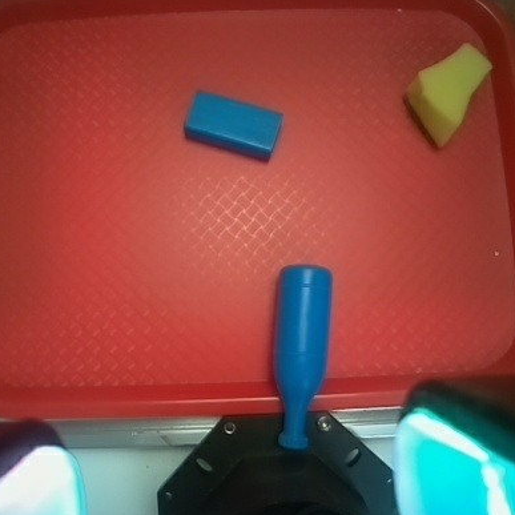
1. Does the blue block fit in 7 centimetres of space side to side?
yes
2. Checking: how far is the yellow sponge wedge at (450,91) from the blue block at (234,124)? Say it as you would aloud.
fourteen centimetres
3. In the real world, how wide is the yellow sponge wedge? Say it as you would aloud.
four centimetres
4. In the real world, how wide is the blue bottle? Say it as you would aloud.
three centimetres
